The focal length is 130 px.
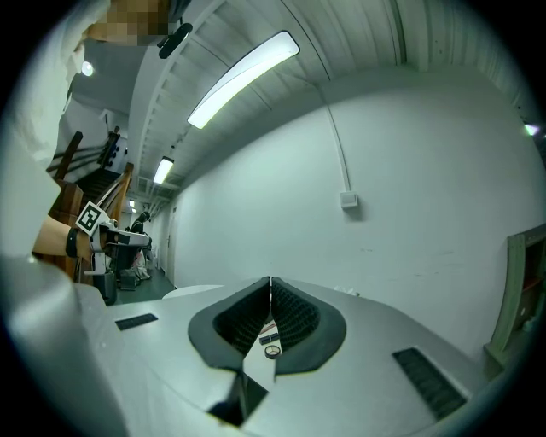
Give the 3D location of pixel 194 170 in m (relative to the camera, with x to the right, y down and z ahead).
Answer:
(-1.637, -0.948, 2.383)

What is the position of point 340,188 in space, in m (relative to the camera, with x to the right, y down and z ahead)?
(0.394, -0.160, 0.696)

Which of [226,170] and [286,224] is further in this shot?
[226,170]

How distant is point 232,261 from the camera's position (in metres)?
1.139

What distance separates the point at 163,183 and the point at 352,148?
3720mm

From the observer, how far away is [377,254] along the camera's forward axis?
523 mm

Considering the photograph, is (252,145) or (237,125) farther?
(237,125)

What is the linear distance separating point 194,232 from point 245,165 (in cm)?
131.4

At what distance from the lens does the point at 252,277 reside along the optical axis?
960mm

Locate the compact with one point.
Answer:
(271, 351)

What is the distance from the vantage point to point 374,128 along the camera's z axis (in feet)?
1.977

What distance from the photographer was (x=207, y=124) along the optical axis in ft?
4.639

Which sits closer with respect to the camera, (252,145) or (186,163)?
(252,145)

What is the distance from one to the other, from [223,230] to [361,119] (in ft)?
5.048

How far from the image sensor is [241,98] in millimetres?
1121

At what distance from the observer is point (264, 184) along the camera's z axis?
3.520 feet

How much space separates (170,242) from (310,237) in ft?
11.543

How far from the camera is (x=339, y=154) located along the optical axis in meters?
0.730
